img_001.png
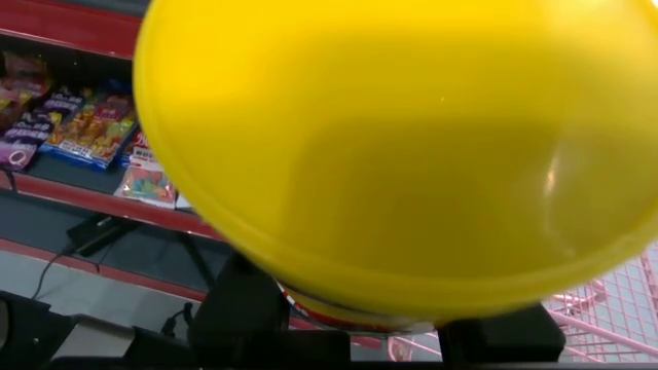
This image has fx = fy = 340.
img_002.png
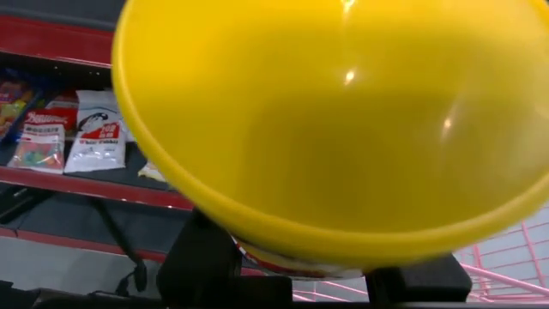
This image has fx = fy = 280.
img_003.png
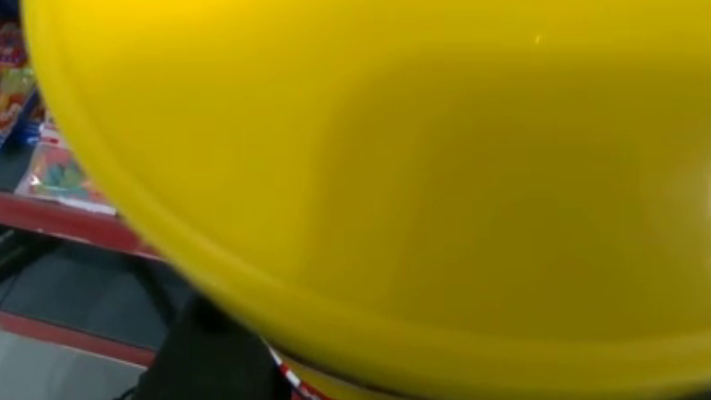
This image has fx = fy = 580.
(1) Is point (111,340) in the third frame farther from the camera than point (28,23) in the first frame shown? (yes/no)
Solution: yes
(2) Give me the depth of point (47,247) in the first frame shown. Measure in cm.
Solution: 102.5 cm
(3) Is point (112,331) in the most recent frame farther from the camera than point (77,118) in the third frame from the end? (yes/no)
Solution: yes
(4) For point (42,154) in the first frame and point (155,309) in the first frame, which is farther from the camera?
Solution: point (155,309) in the first frame
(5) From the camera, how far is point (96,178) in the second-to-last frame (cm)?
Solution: 66.5 cm
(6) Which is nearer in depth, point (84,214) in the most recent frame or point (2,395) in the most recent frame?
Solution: point (84,214) in the most recent frame
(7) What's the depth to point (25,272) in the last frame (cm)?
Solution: 108.5 cm
